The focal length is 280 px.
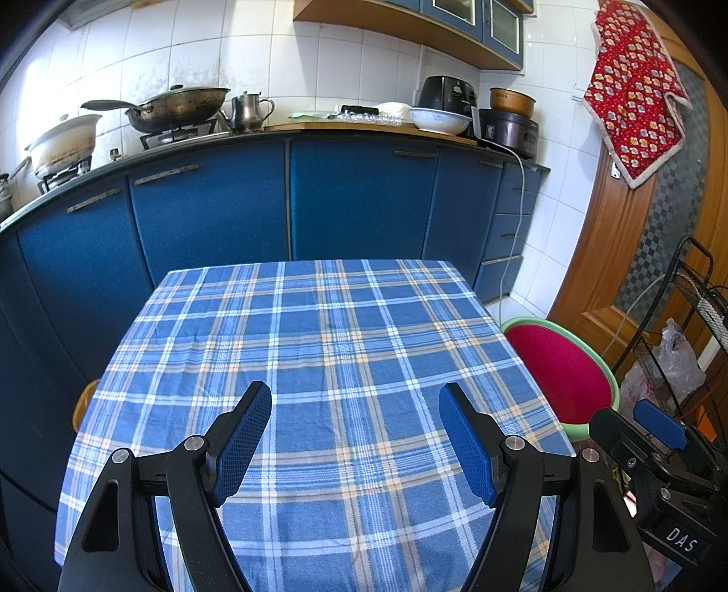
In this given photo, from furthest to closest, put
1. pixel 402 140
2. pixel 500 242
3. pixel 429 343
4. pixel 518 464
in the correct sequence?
pixel 500 242, pixel 402 140, pixel 429 343, pixel 518 464

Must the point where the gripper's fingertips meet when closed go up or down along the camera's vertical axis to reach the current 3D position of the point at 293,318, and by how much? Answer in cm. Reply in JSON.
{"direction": "up", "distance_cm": 2.5}

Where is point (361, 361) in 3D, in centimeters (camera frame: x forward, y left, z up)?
(31.9, -0.5, -5.7)

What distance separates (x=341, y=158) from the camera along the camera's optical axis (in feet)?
2.06

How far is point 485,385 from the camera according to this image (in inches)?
11.49

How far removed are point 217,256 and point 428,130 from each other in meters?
0.73

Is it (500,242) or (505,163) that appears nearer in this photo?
(505,163)

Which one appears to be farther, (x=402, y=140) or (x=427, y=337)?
(x=402, y=140)

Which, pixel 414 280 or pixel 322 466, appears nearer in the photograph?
pixel 322 466

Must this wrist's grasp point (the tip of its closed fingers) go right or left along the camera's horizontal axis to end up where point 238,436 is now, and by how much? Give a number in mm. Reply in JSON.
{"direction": "left", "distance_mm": 37}

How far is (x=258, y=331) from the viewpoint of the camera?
351 millimetres

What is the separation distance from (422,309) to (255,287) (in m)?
0.27

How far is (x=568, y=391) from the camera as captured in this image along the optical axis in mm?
418

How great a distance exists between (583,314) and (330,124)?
133.6 cm

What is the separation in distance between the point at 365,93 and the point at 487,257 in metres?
0.93

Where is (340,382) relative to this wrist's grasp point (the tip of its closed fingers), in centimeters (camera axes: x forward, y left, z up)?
(16.4, 1.8, -4.1)

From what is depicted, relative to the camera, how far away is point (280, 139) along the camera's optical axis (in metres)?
0.53

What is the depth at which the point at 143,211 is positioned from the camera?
1.505ft

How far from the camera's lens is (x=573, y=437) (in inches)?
9.80

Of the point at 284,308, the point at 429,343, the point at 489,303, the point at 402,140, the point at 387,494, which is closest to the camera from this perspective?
the point at 387,494

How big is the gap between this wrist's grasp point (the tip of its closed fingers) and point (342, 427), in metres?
0.14

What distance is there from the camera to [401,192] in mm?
771

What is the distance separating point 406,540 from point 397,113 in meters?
1.11

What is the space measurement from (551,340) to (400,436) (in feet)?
1.25

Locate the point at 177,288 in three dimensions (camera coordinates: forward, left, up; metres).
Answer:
(0.426, 0.320, 0.042)

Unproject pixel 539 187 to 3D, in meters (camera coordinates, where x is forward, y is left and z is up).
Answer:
(1.097, -0.915, 0.623)

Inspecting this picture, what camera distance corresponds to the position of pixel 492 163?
86.6cm
